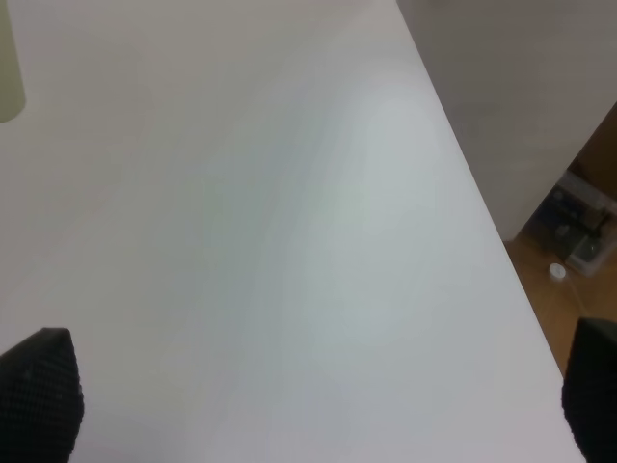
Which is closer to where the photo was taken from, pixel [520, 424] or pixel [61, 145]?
pixel [520, 424]
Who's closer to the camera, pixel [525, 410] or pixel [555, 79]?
pixel [525, 410]
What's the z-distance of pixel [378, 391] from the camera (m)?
0.296
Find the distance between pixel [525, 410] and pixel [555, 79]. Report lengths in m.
0.623
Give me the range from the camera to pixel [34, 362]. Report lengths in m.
0.102
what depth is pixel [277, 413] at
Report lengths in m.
0.285
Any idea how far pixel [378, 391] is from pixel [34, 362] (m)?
0.219
